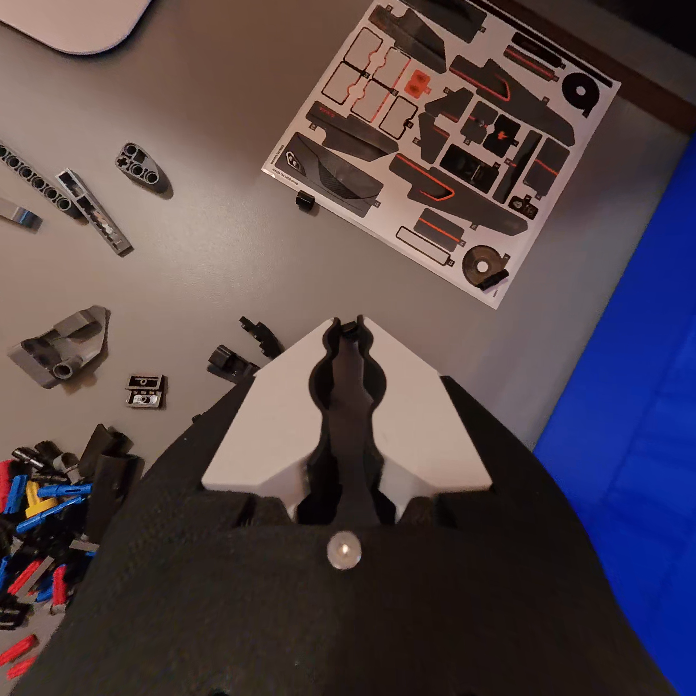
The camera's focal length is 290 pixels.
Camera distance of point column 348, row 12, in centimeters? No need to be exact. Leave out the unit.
17
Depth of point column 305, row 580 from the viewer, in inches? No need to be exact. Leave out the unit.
2
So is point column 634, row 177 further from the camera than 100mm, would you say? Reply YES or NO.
YES.
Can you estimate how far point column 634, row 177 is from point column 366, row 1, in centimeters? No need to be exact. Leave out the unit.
19
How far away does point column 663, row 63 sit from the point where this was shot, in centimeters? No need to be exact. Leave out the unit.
18
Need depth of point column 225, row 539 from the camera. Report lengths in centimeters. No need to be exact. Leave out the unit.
5
